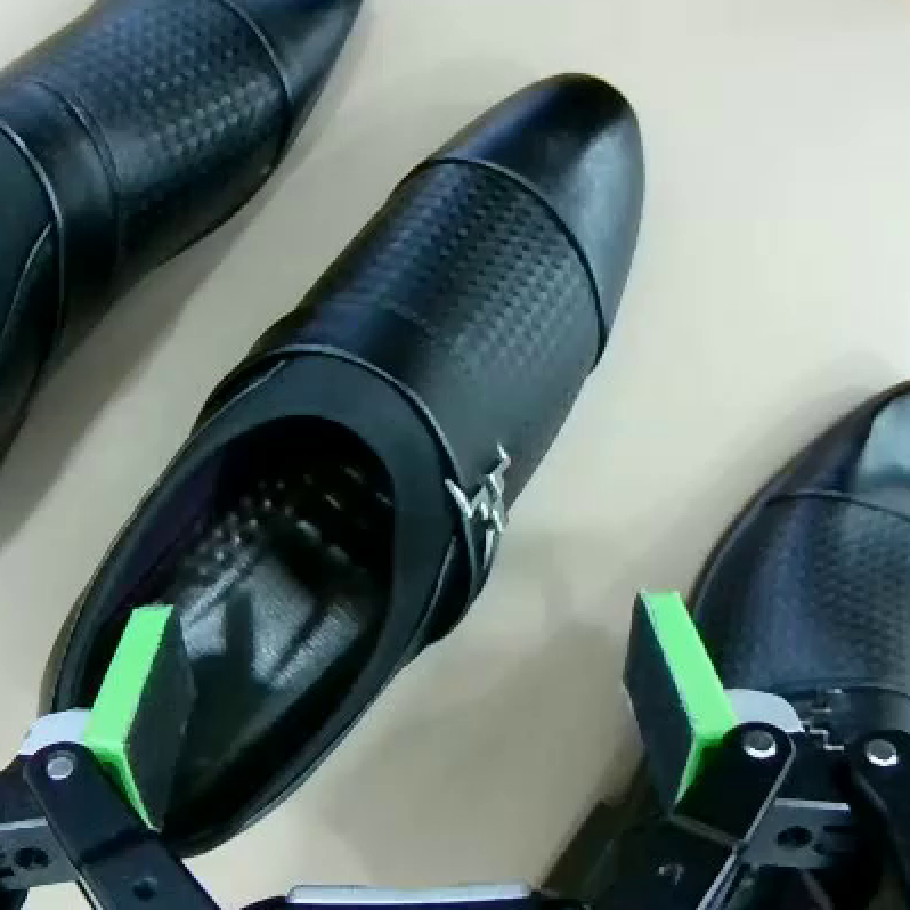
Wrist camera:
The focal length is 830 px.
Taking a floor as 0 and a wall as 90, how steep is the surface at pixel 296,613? ~1 deg
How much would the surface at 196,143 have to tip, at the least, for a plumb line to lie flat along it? ~39 deg
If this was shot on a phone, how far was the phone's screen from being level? ~13 deg
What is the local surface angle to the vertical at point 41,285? ~17 deg
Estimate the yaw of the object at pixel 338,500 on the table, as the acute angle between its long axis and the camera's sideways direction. ~55 deg
